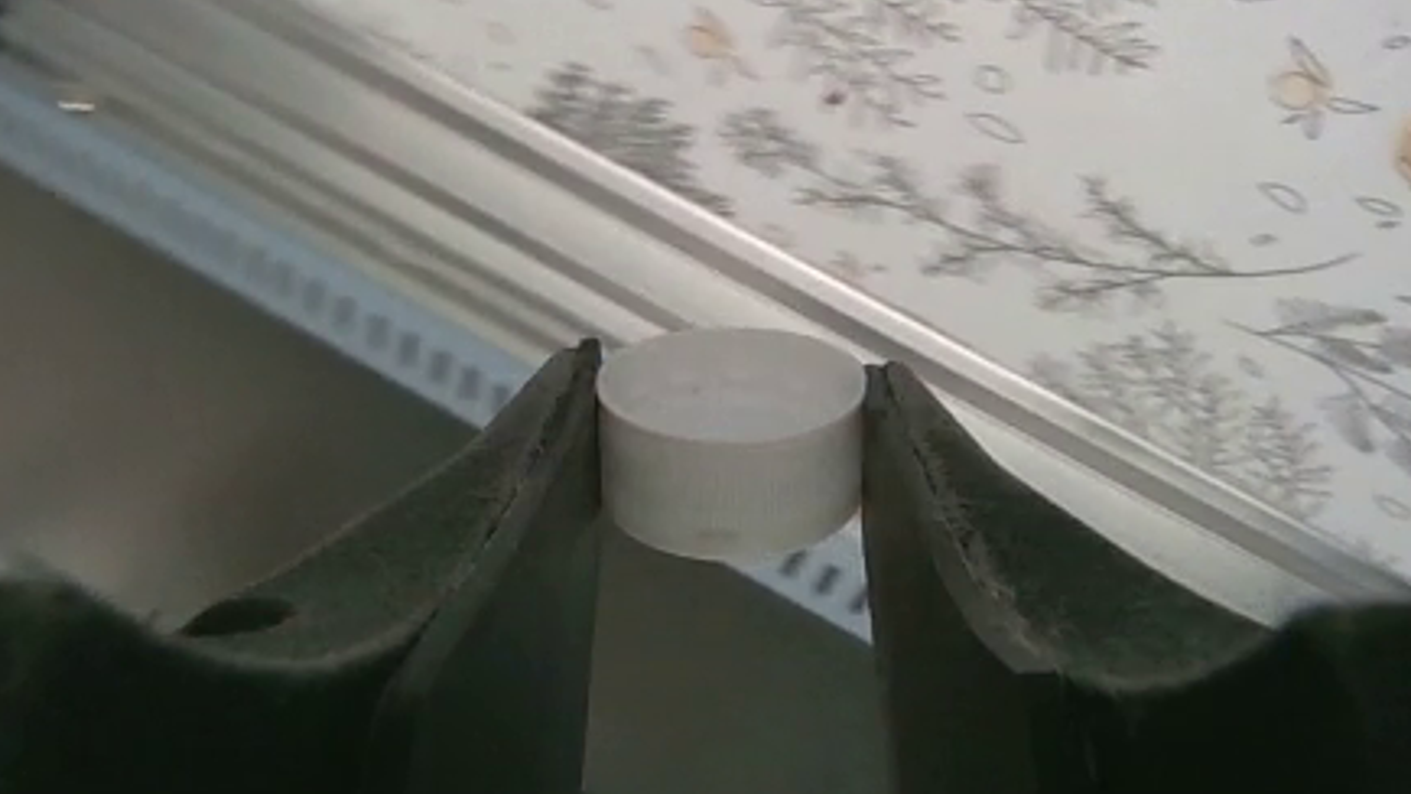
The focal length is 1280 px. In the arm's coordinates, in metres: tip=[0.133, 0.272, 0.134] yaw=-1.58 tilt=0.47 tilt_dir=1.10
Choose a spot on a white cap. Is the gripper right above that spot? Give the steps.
White cap: at (726, 421)
Going straight down, the gripper lands at: (735, 377)
Offset right in the image ~ 0.004 m
Offset up in the image ~ 0.004 m
Image right, in the arm's axes = (cos(yaw), sin(yaw)) = (cos(-1.58), sin(-1.58)) = (-0.009, -1.000)
Image up, in the arm's axes = (-sin(yaw), cos(yaw)) = (1.000, -0.009)
Move = offset right * image right + offset up * image up = 0.004 * (-0.009, -1.000) + 0.004 * (1.000, -0.009) = (0.004, -0.004) m
Goal = tip + move = (0.133, 0.272) + (0.004, -0.004) = (0.137, 0.268) m
Length of the move = sqrt(0.004**2 + (-0.004)**2) = 0.006 m
Lined up (within 0.02 m)? 0.006 < 0.02, so yes
